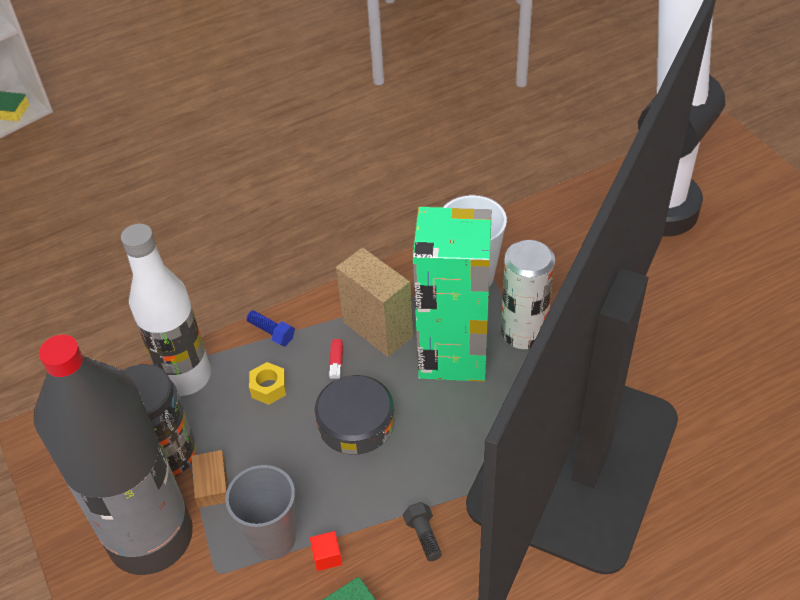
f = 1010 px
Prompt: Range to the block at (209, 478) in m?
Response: 1.047 m

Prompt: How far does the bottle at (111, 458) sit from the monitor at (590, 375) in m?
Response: 0.419 m

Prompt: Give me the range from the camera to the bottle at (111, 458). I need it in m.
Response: 0.847 m

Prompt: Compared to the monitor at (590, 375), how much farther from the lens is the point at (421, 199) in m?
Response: 1.515 m

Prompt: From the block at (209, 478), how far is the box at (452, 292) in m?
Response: 0.317 m

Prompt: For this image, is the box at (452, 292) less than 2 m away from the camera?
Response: Yes

